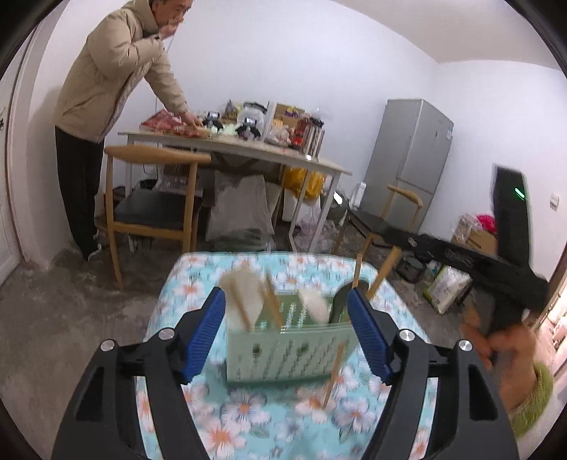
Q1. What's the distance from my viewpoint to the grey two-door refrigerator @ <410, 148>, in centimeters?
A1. ~167.0 cm

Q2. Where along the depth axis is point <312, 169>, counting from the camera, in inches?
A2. ~40.0 in

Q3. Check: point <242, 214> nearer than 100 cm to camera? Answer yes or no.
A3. No

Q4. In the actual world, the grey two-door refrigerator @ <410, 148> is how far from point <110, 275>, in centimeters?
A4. ~250.0 cm

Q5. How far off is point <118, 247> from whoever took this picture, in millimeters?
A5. ~1103 mm

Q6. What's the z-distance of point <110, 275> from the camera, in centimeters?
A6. ~89.4 cm

